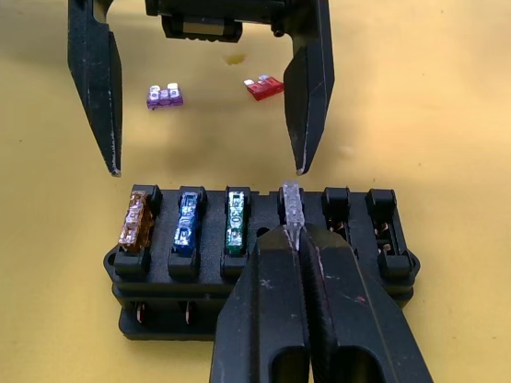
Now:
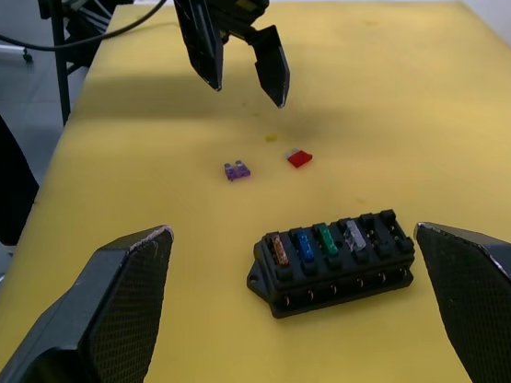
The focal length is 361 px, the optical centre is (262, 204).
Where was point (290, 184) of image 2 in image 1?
[240, 124]
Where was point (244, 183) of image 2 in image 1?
[170, 115]
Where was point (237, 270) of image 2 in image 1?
[101, 245]
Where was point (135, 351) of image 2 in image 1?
on the gripper
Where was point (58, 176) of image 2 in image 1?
out of view
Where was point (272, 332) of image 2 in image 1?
[114, 367]
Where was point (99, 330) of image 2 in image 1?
on the gripper
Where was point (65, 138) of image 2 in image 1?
out of view
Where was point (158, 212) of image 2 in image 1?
[27, 142]
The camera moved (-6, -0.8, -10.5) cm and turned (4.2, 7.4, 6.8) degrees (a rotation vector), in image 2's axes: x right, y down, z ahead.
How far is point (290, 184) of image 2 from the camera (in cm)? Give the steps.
In image 1: (240, 124)
Lens distortion: small
Without the rotation = (240, 124) rotated by (-4.2, -7.4, -6.8) degrees = (185, 156)
Parallax in x = 185 - 290 = -105 px
Pixels from centre = 185 - 262 = -77 px
Depth = (focal length * move right - pixels from centre * move ahead) / parallax = (361 * (-6) - (-77) * (-10.5)) / (-105) = (-2166 - 808.5) / (-105) = -2974.5 / (-105) = 28.3 cm
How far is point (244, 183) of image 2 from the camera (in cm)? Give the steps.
In image 1: (170, 115)
Lens distortion: small
Without the rotation = (170, 115) rotated by (-4.2, -7.4, -6.8) degrees = (111, 154)
Parallax in x = 111 - 244 = -133 px
Pixels from centre = 111 - 262 = -151 px
Depth = (focal length * move right - pixels from centre * move ahead) / parallax = (361 * (-6) - (-151) * (-10.5)) / (-133) = (-2166 - 1585.5) / (-133) = -3751.5 / (-133) = 28.2 cm
